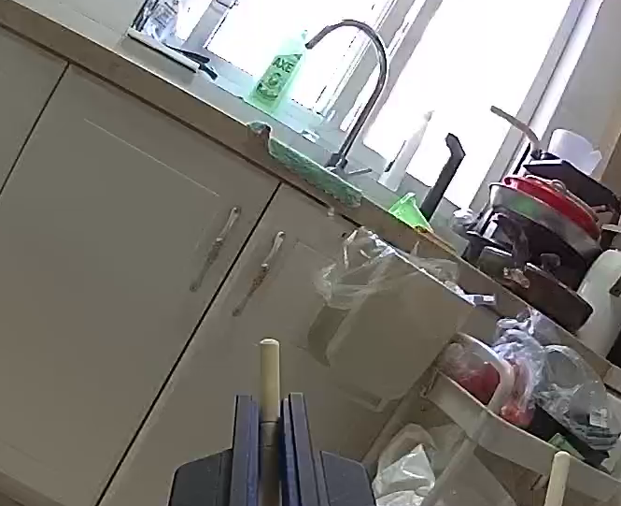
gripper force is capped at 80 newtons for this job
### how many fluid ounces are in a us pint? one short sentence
there are 16 us fluid ounces in a us pint.

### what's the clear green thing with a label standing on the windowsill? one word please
bottle

### Let me know the depth of point x=498, y=481.
Close to 76.9 cm.

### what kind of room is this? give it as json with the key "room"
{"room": "kitchen"}

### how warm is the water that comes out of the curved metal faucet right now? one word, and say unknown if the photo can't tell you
unknown

### From where the camera sits, does the sink tap at pixel x=384, y=73 lie nearer than point x=32, y=76? Yes or no?
no

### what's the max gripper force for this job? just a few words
80 newtons

